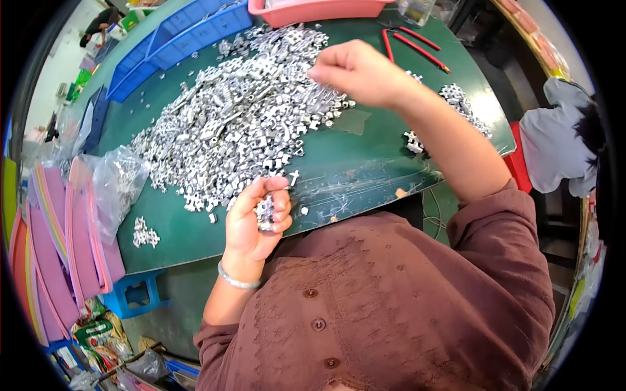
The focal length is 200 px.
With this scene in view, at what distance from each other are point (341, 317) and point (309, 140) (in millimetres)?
246

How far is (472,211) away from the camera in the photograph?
0.573 ft

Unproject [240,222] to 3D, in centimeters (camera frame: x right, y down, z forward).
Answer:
(-7.5, 3.1, 21.9)

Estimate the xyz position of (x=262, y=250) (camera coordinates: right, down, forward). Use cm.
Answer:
(-5.6, 7.0, 24.3)

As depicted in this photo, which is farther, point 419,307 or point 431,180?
point 431,180

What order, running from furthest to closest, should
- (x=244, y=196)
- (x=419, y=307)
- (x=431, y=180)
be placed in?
1. (x=431, y=180)
2. (x=244, y=196)
3. (x=419, y=307)

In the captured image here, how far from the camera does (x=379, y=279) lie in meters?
0.174

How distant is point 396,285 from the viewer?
16.0cm

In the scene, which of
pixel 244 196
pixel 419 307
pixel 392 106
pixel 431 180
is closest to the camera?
pixel 419 307

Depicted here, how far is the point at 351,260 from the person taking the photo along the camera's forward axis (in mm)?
208

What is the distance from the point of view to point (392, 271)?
17.3 cm

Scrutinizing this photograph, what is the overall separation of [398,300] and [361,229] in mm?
115

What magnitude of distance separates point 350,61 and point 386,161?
0.170 metres

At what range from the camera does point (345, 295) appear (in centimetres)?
17.6

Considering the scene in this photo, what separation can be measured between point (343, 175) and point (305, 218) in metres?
0.086

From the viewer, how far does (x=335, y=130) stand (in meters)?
0.298

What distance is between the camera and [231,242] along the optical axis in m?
0.223

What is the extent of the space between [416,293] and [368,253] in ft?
0.237

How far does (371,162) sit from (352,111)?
8.8cm

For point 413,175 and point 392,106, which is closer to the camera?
point 392,106

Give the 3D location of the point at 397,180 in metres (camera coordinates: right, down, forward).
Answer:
(0.139, -0.023, 0.283)

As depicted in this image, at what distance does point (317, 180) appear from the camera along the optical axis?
30.1 centimetres
